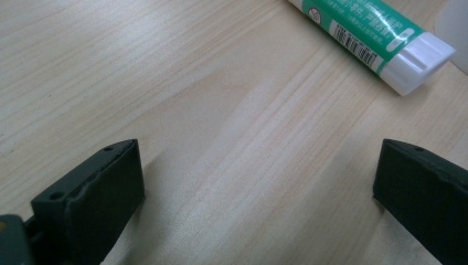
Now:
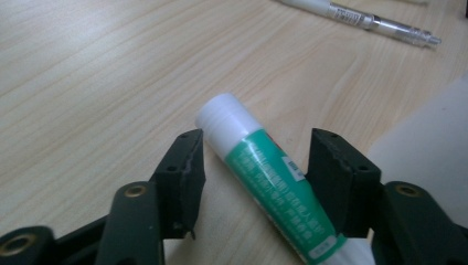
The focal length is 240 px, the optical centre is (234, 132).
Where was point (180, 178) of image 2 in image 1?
on the gripper
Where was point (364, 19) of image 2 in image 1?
out of view
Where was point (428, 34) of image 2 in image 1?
out of view
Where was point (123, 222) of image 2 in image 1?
on the gripper
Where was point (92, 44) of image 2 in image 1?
out of view
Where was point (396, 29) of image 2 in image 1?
out of view
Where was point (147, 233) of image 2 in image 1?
on the gripper
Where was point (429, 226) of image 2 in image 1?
on the gripper
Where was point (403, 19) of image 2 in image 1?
out of view
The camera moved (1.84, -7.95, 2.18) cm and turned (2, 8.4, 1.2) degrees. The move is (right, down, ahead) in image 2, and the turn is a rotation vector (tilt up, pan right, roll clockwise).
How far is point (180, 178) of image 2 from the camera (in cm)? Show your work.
Match in image 1: it moves with the camera, so can't triangulate
Estimated depth ≈ 7.0 cm
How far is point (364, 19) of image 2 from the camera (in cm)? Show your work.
Match in image 1: out of view, so can't triangulate
Estimated depth ≈ 19.7 cm
